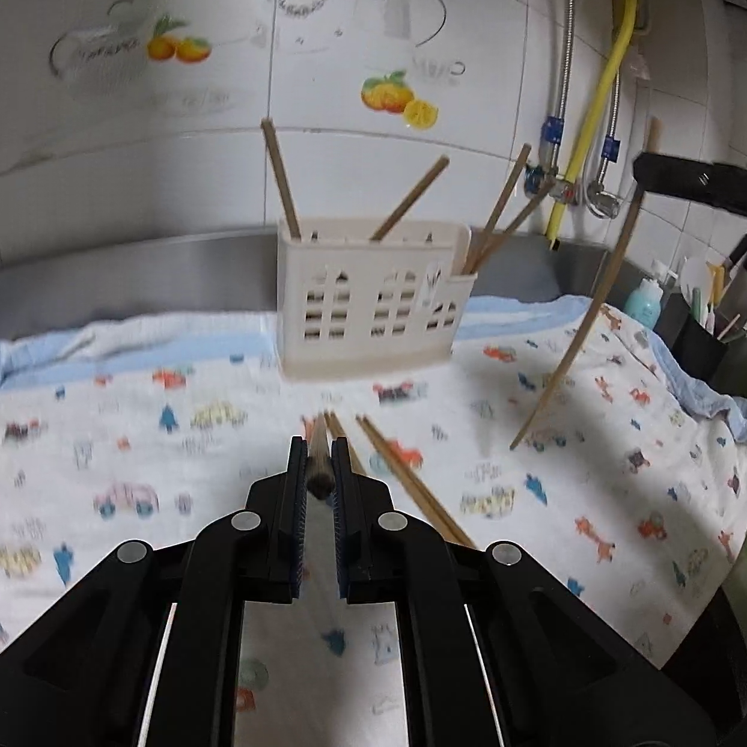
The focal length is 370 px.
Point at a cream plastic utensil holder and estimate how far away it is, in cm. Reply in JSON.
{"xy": [361, 306], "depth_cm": 32.3}
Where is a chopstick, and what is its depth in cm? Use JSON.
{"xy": [387, 227], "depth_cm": 27.4}
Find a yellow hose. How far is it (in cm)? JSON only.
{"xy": [574, 173], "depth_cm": 42.7}
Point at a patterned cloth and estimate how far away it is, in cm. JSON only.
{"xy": [20, 458], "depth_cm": 24.4}
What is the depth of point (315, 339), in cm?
33.9
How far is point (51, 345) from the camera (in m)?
0.344
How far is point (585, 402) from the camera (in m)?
0.359
